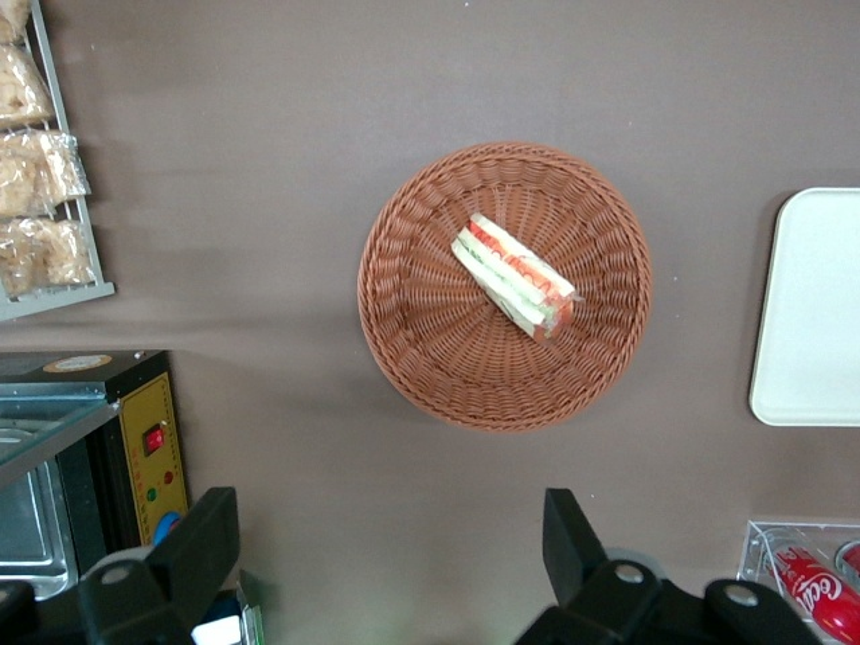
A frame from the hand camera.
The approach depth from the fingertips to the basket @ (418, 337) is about 41.7 centimetres.
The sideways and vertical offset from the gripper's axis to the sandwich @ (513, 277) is 8.8 centimetres right and 4.7 centimetres up.
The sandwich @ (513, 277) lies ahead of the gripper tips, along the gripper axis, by 32.6 centimetres.
